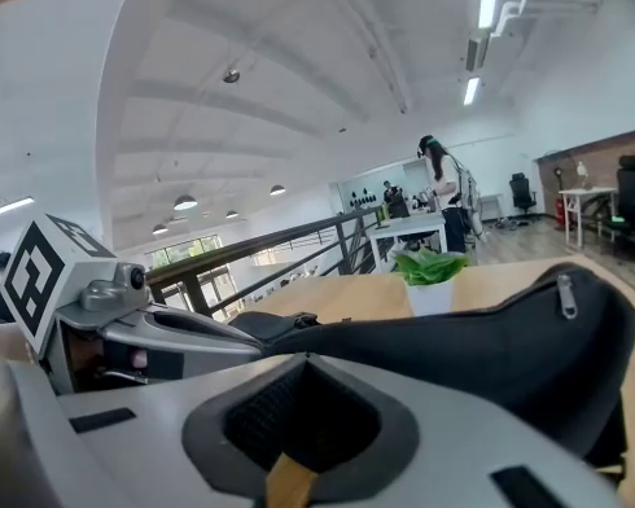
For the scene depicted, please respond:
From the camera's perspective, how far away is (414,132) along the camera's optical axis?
15.138 ft

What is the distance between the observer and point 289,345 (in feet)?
0.586

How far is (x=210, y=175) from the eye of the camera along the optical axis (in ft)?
16.738

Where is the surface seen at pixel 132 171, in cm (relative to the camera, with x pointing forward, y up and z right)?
(323.5, 194.0, -418.1)

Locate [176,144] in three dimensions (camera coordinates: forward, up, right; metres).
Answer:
(3.393, 2.442, -3.040)

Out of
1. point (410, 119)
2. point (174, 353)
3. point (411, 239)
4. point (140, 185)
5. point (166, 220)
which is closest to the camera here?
point (174, 353)

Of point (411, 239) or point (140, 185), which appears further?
point (140, 185)

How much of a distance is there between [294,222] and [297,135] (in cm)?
282.4

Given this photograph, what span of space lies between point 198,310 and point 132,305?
72.3cm

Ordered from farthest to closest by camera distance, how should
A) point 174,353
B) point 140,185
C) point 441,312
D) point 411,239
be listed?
point 140,185, point 411,239, point 441,312, point 174,353

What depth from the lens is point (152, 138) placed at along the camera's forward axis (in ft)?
9.199

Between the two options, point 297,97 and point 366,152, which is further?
point 366,152

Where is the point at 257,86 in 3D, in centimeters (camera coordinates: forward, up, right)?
(281.8, 303.5, -103.8)

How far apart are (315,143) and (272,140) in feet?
5.454

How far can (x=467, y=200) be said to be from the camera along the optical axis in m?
1.650

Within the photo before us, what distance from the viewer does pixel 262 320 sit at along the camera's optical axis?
0.263m

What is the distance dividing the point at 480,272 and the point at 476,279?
0.163ft

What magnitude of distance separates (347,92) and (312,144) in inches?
106.33

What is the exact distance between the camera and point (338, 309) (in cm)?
56.2

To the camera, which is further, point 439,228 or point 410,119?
point 410,119

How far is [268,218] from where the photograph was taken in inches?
272.54

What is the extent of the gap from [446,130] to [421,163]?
1326 millimetres

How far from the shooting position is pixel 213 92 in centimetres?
255.6
